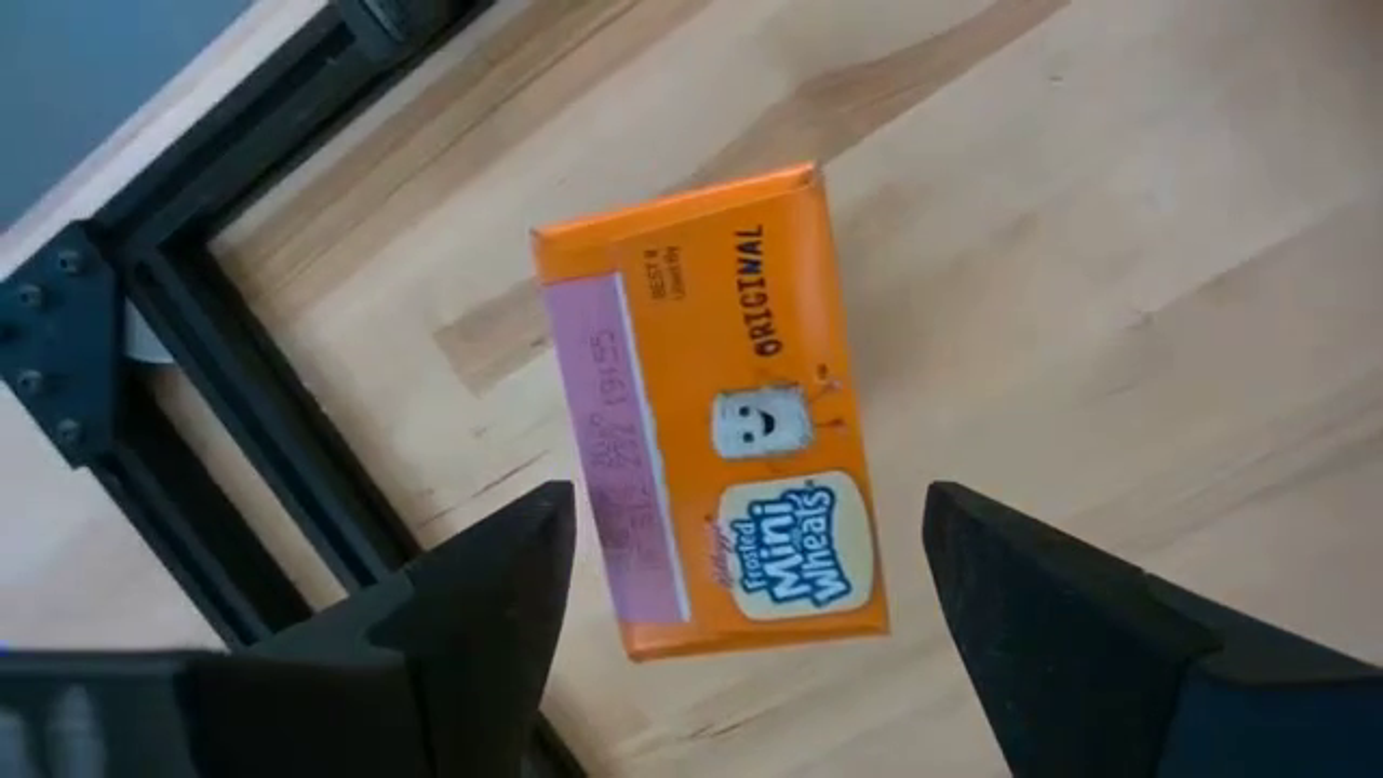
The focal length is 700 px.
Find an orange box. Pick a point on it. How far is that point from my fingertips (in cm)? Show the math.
Where the fingertips would meet: at (761, 518), depth ≈ 11.0 cm
Orange box: at (688, 279), depth ≈ 10.4 cm
Forward = object depth − fingertip depth = 10.4 − 11.0 = -0.6 cm
Right of the fingertips ≈ -1.1 cm
Down from the fingertips ≈ -3.6 cm
Total distance = √(forward² + right² + down²) = √((-0.6)² + (-1.1)² + (-3.6)²) = 3.8 cm
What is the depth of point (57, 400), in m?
0.230
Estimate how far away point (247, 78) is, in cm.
20.9
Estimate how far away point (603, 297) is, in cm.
10.7
